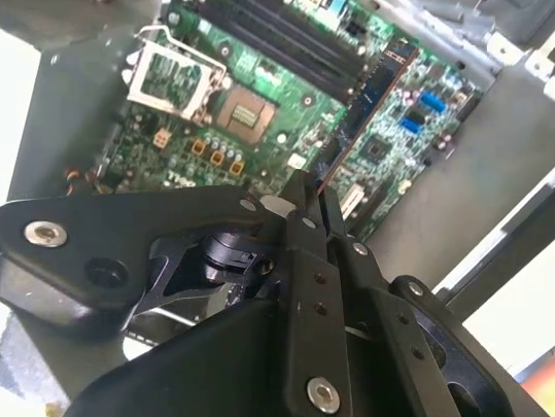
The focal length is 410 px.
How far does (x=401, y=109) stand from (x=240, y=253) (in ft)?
0.868

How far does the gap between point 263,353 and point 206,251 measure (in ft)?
0.136

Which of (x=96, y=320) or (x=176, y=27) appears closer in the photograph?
(x=96, y=320)

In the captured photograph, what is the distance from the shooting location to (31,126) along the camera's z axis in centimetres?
21.6

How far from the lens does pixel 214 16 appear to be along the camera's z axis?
0.996ft

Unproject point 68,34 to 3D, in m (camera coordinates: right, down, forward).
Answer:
(-0.112, -0.094, 0.223)

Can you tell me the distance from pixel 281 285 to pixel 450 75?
289 mm

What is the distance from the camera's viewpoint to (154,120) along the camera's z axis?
35.1 centimetres

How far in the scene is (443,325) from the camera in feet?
0.332

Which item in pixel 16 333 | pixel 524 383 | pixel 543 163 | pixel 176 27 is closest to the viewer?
pixel 16 333

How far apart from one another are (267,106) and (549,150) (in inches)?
8.07

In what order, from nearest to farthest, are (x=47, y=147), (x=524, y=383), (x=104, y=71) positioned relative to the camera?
(x=47, y=147) < (x=104, y=71) < (x=524, y=383)

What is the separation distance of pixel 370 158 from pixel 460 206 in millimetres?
94

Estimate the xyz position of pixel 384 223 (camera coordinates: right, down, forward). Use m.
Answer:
(0.103, 0.015, 0.385)

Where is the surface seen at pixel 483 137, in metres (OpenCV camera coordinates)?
(0.157, -0.054, 0.301)

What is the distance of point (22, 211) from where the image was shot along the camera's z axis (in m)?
0.074

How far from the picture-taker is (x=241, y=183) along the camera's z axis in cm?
37.6

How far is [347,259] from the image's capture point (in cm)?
11.5

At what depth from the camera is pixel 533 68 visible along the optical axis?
0.178 metres

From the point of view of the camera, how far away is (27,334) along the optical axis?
0.065m

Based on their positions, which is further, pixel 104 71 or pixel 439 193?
pixel 439 193
